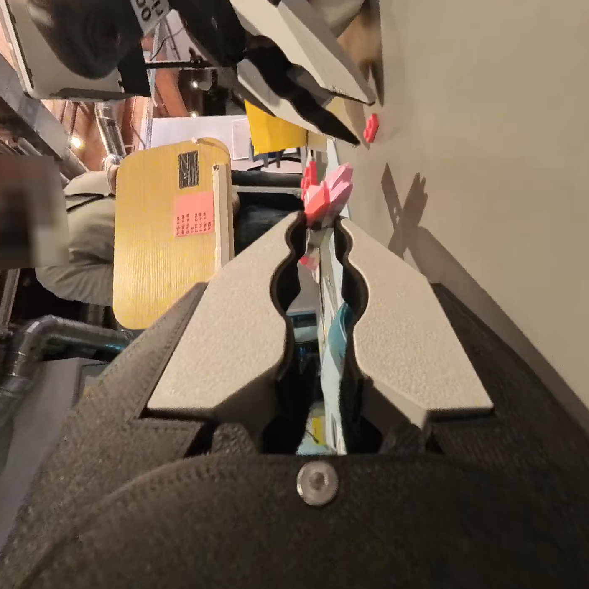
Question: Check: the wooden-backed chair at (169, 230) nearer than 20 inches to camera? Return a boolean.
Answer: false

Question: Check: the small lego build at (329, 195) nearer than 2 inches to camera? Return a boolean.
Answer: false

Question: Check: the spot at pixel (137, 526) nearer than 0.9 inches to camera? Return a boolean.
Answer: false

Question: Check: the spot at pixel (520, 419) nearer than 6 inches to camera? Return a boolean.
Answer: true

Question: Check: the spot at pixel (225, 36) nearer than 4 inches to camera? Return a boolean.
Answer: false

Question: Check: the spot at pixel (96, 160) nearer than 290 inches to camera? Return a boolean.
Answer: true

